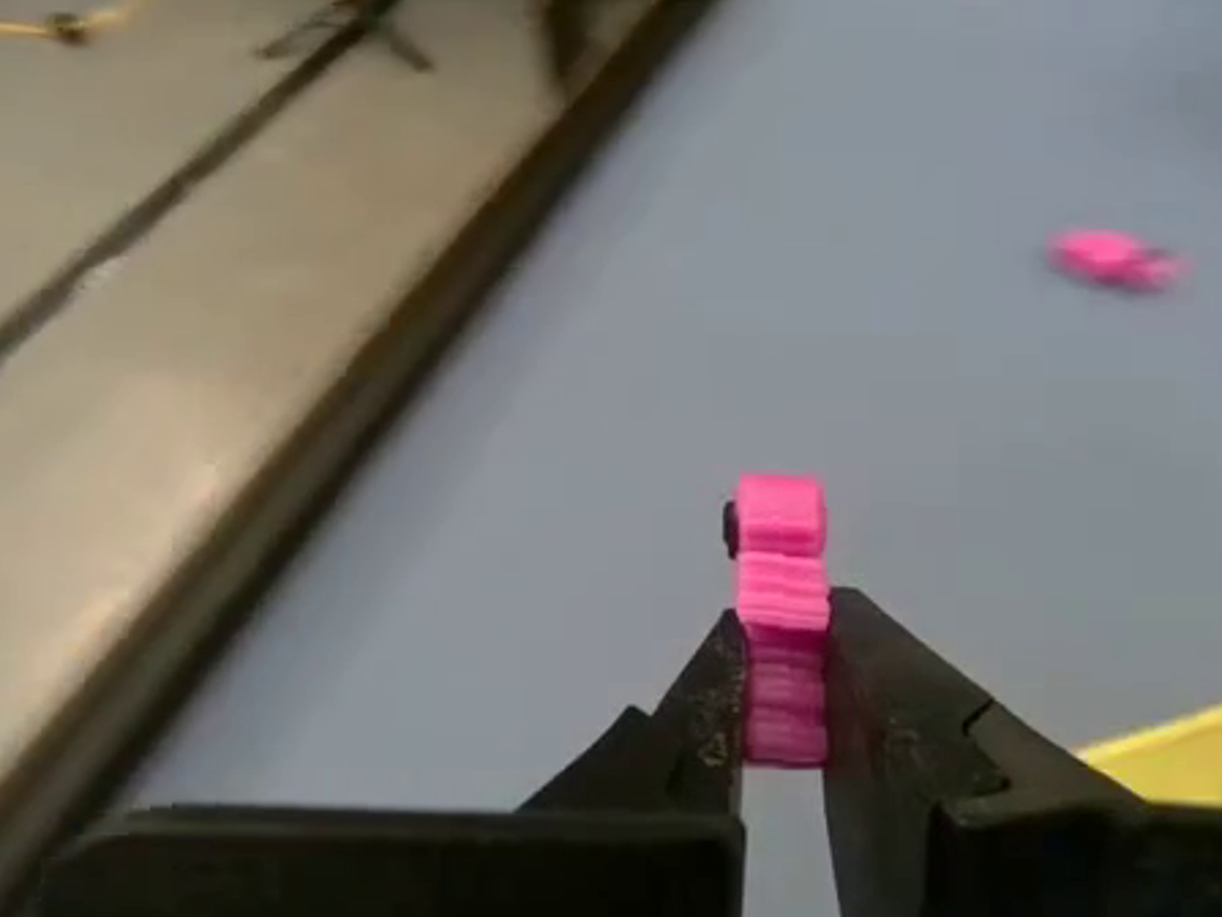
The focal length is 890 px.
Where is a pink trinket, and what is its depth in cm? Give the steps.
Location: (1111, 257)
Opposite edges: (1048, 245), (1176, 273)
Size in pixels = sqrt((1176 - 1048)^2 + (273 - 245)^2) = 131 px
Physical size ≈ 4.3 cm
Distance from the camera = focal length * physical size / size in pixels = 890 * 4.3 / 131 = 29.2 cm
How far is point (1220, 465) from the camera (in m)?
0.26
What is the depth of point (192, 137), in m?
1.81
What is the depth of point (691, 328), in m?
0.30
